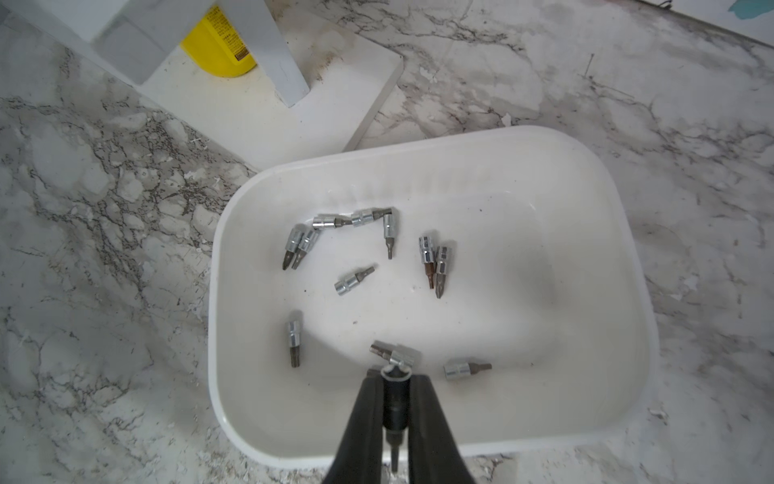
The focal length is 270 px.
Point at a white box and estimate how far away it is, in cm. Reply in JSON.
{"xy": [545, 272], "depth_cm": 20.9}
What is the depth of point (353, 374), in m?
0.21
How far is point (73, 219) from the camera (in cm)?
25.7
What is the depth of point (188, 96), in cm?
25.3
